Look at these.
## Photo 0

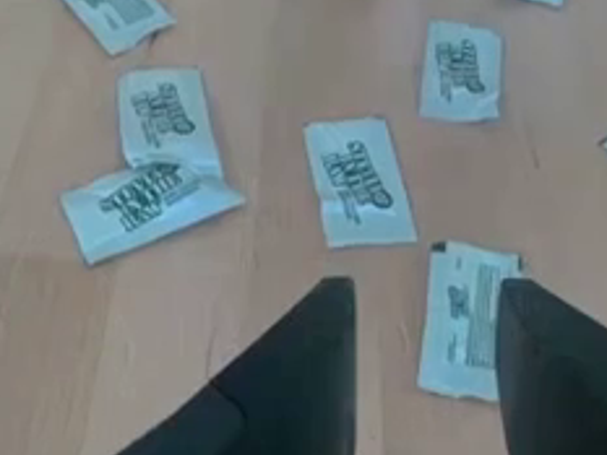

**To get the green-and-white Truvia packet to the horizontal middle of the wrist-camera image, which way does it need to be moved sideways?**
right

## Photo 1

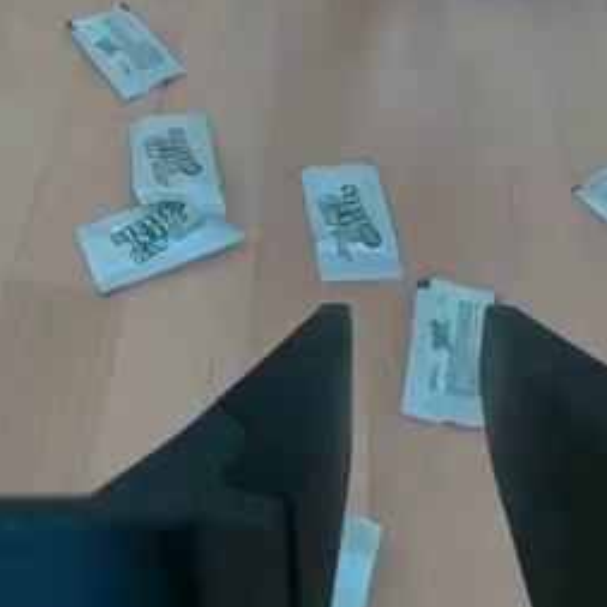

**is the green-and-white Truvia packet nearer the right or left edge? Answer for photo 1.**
left

